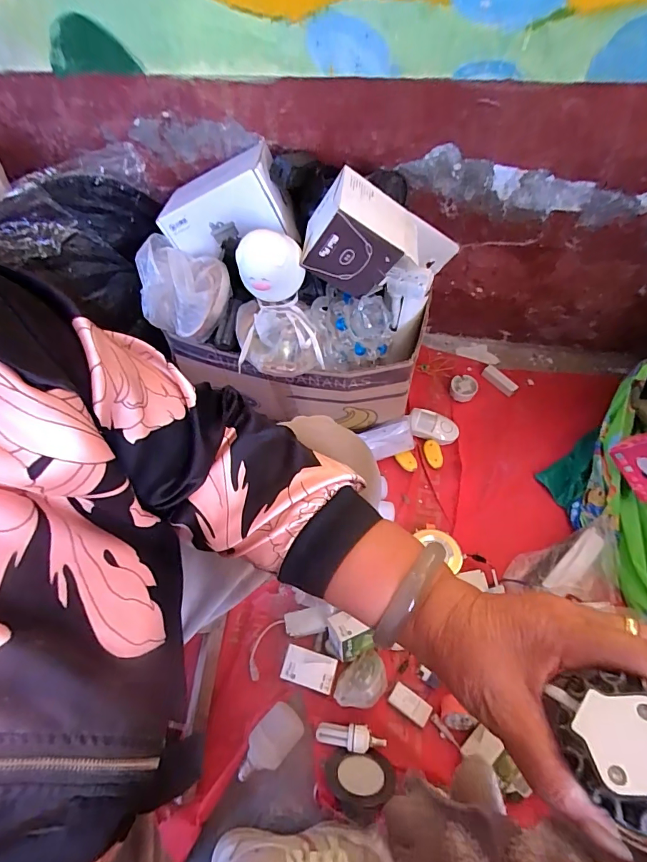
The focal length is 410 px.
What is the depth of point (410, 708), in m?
0.636
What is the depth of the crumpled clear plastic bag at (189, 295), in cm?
65.0
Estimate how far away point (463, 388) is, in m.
0.907
